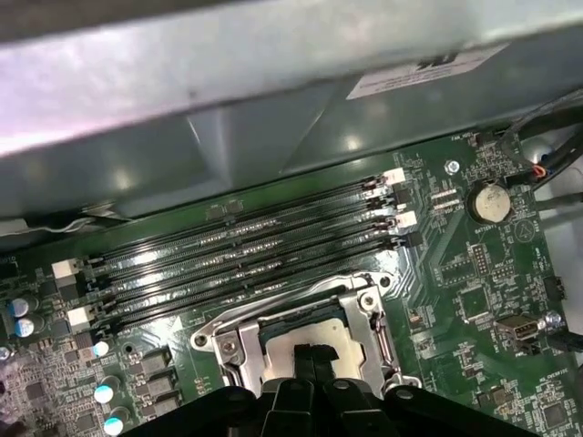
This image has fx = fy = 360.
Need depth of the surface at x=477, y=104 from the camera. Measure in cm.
Somewhere near 12.7 centimetres.

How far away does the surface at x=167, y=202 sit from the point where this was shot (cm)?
Looks like 15.4 centimetres.

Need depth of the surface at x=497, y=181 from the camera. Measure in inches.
Roughly 7.4 inches from the viewpoint.

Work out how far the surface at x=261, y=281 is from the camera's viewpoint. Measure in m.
Maybe 0.172 metres.

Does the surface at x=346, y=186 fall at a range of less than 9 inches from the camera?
yes

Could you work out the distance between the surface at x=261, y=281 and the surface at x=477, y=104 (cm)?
I'd say 11.6 centimetres.

